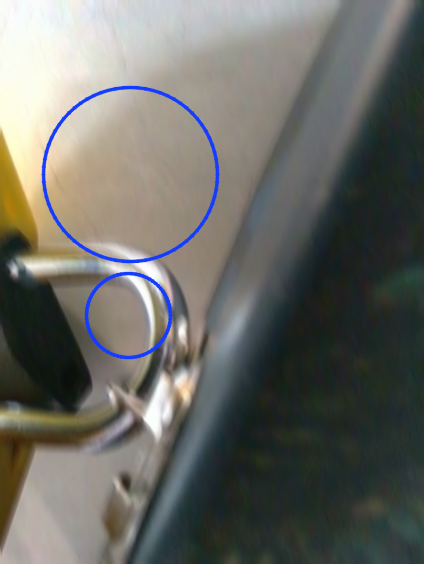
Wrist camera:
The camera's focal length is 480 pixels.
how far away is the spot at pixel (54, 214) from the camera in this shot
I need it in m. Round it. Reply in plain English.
0.10 m from the camera.
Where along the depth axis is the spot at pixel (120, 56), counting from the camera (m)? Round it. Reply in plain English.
The camera is 0.09 m from the spot at pixel (120, 56).
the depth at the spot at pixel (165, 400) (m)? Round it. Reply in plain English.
It's roughly 0.06 m from the lens.
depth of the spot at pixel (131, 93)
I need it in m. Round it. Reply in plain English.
The depth is 0.09 m.
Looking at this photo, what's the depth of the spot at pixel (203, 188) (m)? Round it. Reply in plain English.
I'd estimate 0.10 m.
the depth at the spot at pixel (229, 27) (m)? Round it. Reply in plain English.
About 0.09 m from the camera.
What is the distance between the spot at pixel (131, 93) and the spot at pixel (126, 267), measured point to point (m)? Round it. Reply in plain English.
Estimated: 0.04 m.
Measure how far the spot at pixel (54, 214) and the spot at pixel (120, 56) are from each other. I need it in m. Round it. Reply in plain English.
I'd say 0.03 m.
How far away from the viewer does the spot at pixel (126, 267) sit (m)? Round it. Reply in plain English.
Roughly 0.06 m.
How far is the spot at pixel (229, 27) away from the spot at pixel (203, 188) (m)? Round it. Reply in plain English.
I get 0.03 m.
